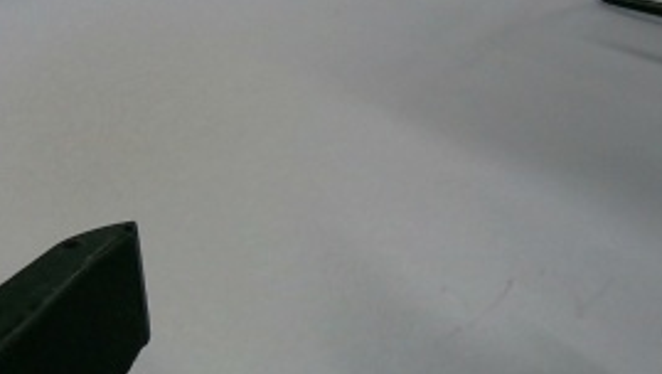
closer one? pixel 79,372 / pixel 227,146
pixel 79,372
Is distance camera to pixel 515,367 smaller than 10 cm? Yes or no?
No.
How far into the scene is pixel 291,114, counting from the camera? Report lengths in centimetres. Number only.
20.8
